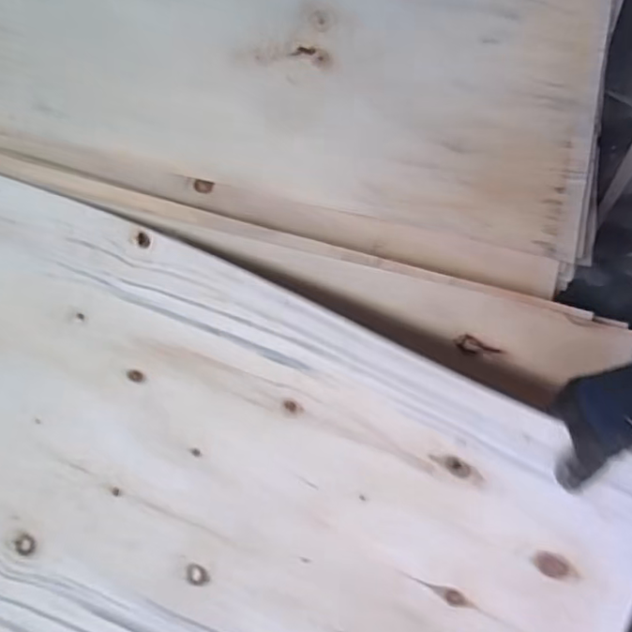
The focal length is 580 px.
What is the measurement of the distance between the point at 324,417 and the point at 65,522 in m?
0.33

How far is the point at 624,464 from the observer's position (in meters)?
0.49

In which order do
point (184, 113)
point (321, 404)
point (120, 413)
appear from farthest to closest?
point (184, 113) > point (120, 413) > point (321, 404)

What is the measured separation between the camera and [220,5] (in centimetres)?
90.1

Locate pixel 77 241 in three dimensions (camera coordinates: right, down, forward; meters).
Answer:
(-0.310, -0.104, 0.778)

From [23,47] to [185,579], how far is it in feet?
2.75

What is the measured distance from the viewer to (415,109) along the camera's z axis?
849 mm

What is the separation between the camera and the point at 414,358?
57.0 cm

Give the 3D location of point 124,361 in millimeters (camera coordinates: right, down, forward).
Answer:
(-234, 48, 759)

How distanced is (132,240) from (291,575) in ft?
1.42

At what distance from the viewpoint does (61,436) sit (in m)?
0.77

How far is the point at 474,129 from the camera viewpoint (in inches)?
32.80

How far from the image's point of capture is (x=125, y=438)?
2.453ft

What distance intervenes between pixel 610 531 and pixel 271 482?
1.159 ft

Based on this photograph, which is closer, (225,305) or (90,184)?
(225,305)

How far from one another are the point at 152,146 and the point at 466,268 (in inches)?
20.42

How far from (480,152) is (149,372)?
21.68 inches

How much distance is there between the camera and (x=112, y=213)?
30.28 inches

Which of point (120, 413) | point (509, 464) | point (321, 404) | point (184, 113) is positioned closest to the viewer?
point (509, 464)

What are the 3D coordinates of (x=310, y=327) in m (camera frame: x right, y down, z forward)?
(-0.003, 0.008, 0.646)

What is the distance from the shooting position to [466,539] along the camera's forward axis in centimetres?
63.8

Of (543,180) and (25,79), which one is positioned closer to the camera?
(543,180)

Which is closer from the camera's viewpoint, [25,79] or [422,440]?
[422,440]
